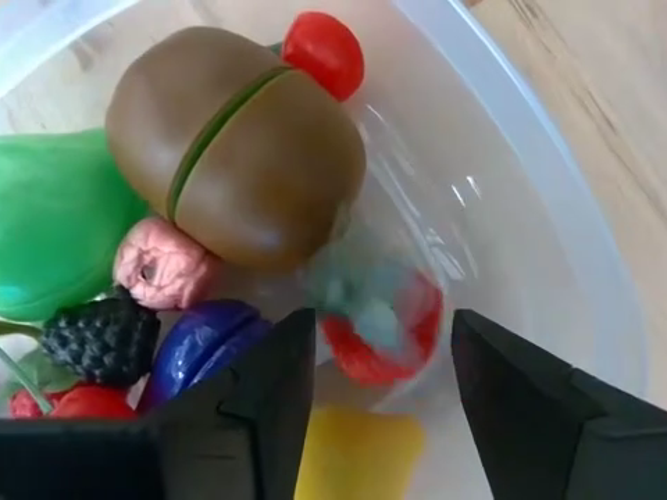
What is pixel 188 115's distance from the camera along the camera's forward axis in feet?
0.331

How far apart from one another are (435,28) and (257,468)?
13.8cm

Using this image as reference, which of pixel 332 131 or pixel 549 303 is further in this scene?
pixel 549 303

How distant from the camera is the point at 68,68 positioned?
156 millimetres

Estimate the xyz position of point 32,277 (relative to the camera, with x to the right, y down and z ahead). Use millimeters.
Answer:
(-71, 6, 108)

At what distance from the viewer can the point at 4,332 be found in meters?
0.116

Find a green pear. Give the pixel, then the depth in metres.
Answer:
(7, 221), 0.105 metres

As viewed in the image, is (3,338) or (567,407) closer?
(567,407)

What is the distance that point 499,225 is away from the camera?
140 mm

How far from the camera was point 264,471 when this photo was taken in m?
0.063

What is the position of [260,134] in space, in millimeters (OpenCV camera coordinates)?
(-16, -26, 100)

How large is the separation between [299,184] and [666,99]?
12.1 cm

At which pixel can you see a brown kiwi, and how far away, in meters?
[238, 146], 0.100 meters

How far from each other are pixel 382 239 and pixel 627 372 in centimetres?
8.7

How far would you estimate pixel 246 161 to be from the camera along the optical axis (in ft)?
0.329

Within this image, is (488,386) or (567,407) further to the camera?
(488,386)

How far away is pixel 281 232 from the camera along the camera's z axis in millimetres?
106

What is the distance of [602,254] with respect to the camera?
13.6 cm

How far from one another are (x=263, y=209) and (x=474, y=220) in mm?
71
